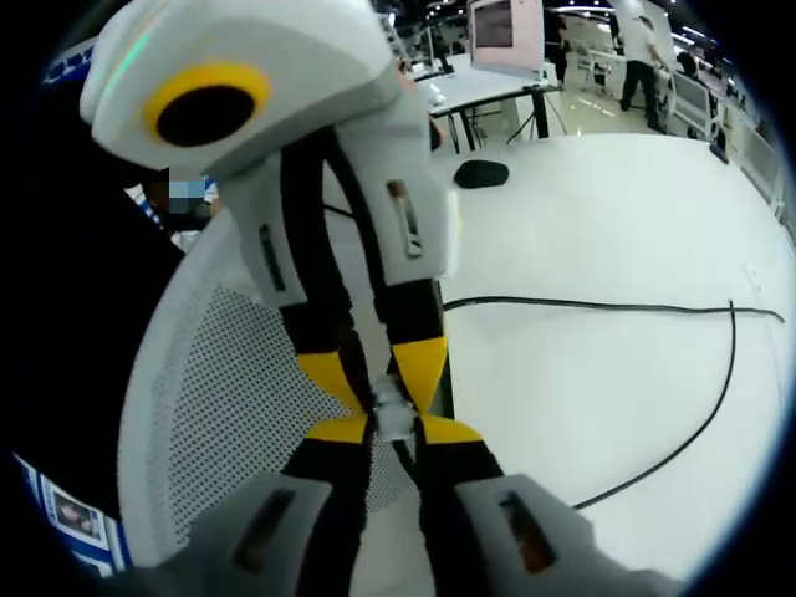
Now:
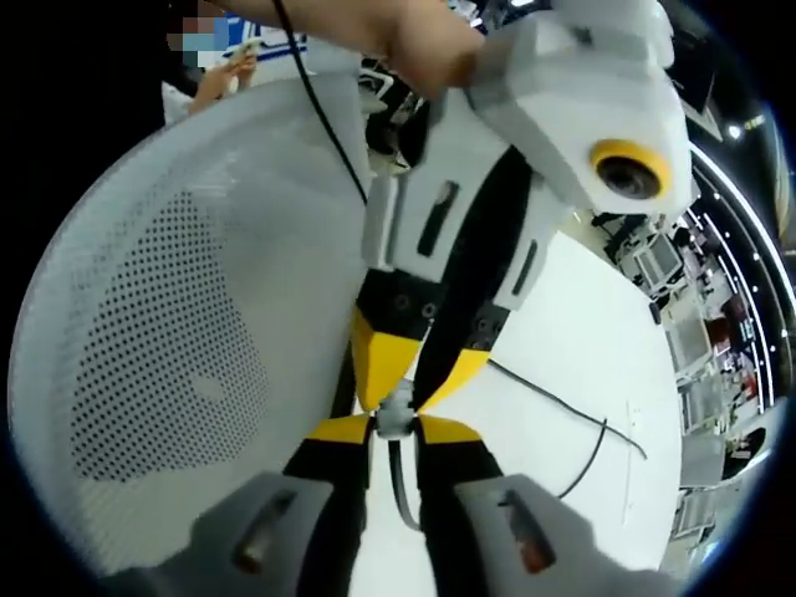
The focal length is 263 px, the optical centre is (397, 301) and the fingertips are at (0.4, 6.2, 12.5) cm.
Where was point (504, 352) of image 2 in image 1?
[581, 287]
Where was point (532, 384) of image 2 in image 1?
[634, 305]
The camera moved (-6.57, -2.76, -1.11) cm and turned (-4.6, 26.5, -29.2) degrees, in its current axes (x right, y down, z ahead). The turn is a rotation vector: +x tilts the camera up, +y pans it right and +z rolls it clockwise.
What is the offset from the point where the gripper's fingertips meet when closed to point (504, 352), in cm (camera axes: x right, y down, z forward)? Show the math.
Same point in image 1: (581, 287)
Lens distortion: too large to triangulate
Depth by eye ≈ 33.0 cm
Right of the camera ≈ 14.5 cm
Down from the camera ≈ 6.9 cm
Offset = (right, down, depth) - fingertips = (14.5, 6.9, 33.0) - (0.4, 6.2, 12.5) = (14.1, 0.7, 20.5) cm
Between the fingers? no
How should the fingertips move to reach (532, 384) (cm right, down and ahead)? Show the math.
Same point in image 1: (634, 305)
Lens distortion: too large to triangulate
Depth by eye ≈ 31.5 cm
Right of the camera ≈ 18.7 cm
Down from the camera ≈ 11.5 cm
Offset = (right, down, depth) - fingertips = (18.7, 11.5, 31.5) - (0.4, 6.2, 12.5) = (18.3, 5.3, 19.0) cm
Between the fingers? no
